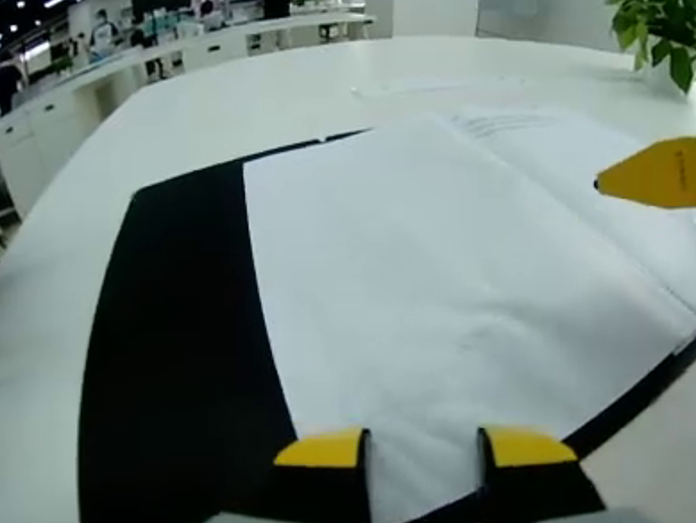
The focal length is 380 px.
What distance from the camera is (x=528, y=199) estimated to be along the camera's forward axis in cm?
21.3

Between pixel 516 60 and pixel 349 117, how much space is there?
53.0cm

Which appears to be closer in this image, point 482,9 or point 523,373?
point 523,373

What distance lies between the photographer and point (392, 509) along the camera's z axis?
10.2cm

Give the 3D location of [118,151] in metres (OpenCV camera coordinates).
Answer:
(-0.313, -0.139, 0.420)

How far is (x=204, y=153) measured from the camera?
351 mm

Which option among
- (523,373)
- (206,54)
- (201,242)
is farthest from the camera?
(206,54)

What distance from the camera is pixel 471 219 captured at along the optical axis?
0.678 ft

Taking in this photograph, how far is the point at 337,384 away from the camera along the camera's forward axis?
5.57 inches

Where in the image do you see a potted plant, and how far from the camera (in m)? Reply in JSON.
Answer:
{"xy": [671, 4], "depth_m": 0.424}

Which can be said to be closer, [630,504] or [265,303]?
[630,504]

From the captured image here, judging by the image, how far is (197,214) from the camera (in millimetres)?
259

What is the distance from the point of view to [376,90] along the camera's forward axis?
46.5cm

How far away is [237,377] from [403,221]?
0.412ft

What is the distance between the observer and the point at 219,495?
0.367 feet

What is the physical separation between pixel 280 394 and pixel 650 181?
0.164m

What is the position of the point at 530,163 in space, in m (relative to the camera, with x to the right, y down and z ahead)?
(0.132, -0.073, 0.247)

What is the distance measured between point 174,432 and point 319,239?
0.425 ft
